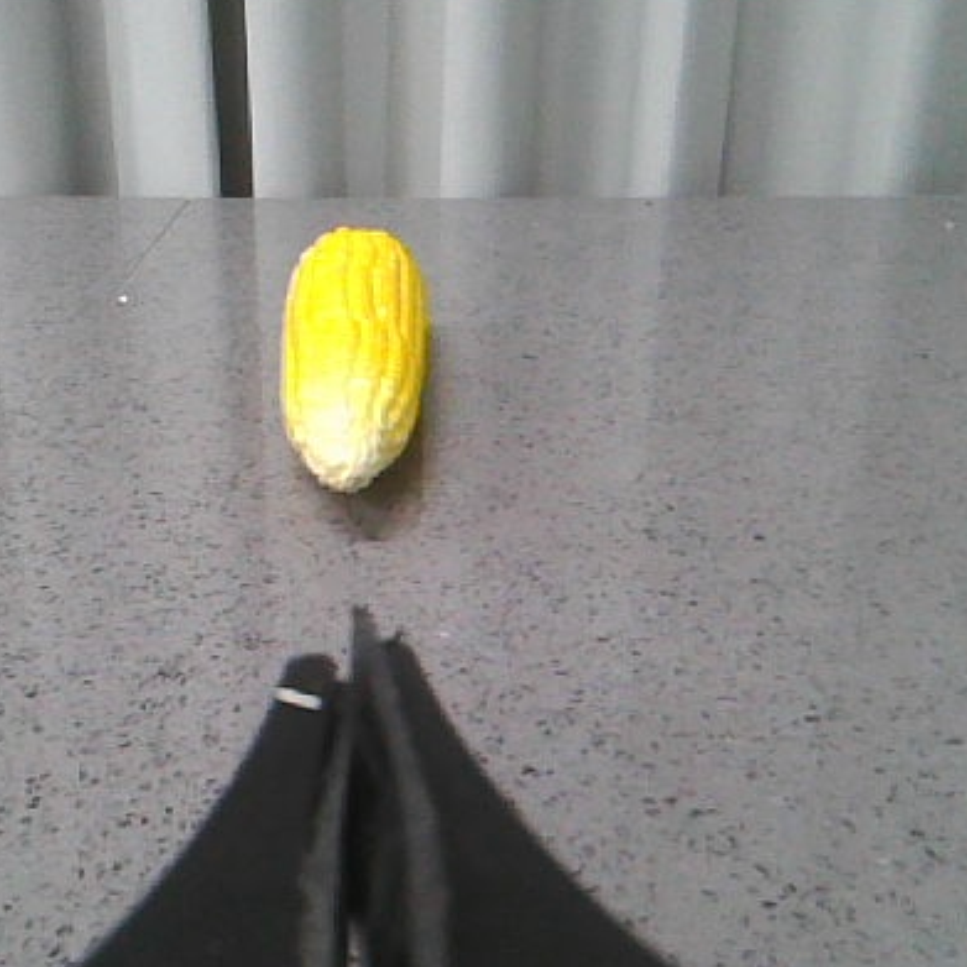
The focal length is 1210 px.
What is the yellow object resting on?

A grey speckled surface

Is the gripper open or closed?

Closed

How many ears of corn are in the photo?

One

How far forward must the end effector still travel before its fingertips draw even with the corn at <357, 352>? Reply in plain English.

Something like 25 cm.

